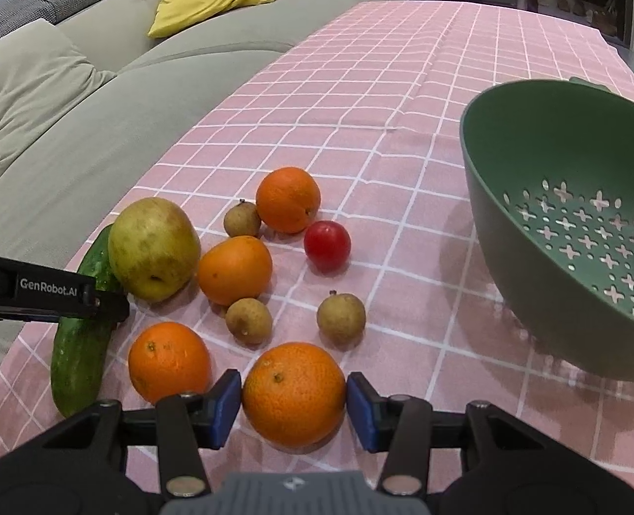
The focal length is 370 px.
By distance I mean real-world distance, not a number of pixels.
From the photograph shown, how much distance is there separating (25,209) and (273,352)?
0.482 meters

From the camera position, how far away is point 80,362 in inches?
6.57

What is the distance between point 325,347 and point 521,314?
10.1 centimetres

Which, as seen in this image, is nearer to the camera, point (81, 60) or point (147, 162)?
point (147, 162)

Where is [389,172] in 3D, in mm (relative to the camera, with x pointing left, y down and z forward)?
(-56, -66, 276)

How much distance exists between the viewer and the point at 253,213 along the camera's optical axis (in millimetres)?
244

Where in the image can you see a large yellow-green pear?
[153, 249]

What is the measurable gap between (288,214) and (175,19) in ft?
3.763

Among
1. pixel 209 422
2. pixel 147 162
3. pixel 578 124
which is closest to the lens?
pixel 209 422

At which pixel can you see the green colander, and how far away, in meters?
(586,237), 0.202 meters

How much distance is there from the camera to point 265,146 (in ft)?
1.117

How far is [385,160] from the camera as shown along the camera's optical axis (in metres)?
0.287

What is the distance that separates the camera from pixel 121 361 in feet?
0.683

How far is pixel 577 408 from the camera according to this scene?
0.450 feet

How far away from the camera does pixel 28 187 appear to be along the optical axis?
17.47 inches

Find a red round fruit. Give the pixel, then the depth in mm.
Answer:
[328,246], 208 mm

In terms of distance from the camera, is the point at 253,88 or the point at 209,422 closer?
the point at 209,422

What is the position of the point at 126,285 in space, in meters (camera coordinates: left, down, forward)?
(0.116, 0.015, 0.203)

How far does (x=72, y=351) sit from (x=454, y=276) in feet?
0.727

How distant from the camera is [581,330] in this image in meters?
0.106

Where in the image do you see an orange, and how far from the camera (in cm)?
[293, 394], 12.2 cm

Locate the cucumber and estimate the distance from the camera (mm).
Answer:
[77, 355], 167 mm
